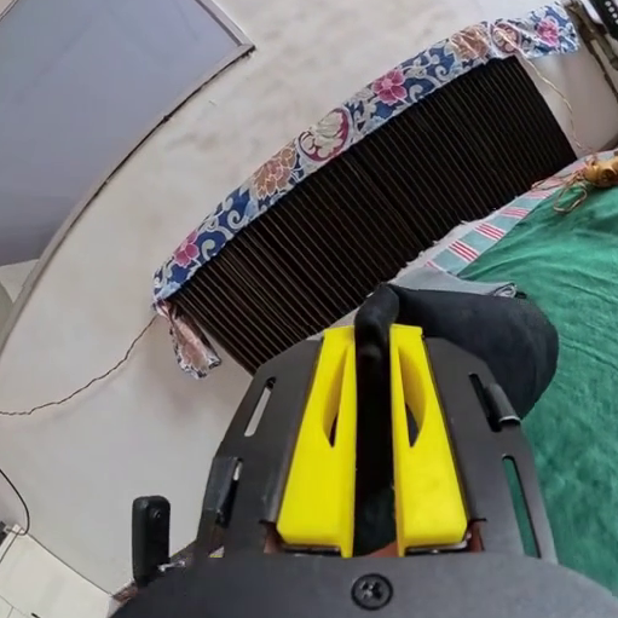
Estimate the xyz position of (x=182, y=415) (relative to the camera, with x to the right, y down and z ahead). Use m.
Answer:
(-0.544, 0.428, 1.360)

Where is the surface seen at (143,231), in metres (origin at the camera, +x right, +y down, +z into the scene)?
(-0.625, -0.287, 1.212)

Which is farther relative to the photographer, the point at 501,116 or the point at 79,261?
the point at 79,261

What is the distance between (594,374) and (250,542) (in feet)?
1.477

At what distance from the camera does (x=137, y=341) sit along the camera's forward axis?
1.309 metres

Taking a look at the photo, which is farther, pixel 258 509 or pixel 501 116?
pixel 501 116

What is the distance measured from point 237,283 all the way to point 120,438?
3.185 feet

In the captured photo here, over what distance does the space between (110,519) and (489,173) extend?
94.26 inches

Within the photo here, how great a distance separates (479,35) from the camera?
2.785 ft

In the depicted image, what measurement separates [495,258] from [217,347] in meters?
0.976

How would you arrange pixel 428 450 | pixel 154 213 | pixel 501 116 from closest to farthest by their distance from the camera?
pixel 428 450
pixel 501 116
pixel 154 213

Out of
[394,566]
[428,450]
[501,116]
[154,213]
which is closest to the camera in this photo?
[394,566]

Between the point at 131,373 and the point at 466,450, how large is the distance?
1513 millimetres

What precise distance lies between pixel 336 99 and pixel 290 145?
26.7cm

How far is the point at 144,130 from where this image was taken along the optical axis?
1.118 meters

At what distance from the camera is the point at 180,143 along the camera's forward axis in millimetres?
1132

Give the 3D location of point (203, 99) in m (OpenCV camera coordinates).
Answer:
(-0.403, -0.735, 1.091)

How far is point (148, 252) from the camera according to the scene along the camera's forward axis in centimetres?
122.7

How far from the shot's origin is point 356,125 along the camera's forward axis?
957 millimetres

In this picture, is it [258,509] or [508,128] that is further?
[508,128]

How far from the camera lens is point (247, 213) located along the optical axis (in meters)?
1.047

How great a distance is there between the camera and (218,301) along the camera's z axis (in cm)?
112.6

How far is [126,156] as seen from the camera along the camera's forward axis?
3.753 feet
